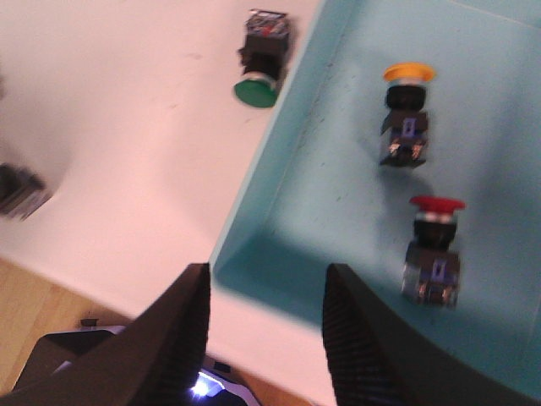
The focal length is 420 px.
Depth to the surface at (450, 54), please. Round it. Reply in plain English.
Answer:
Maybe 14 inches.
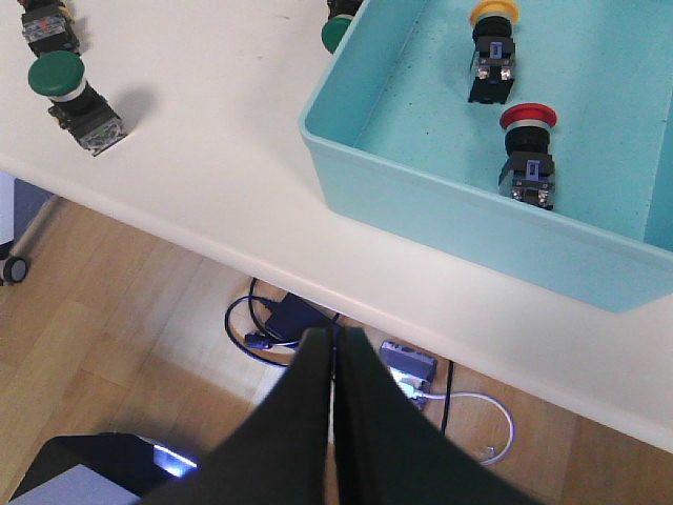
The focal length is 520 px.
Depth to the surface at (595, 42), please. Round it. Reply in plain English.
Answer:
Maybe 17 inches.
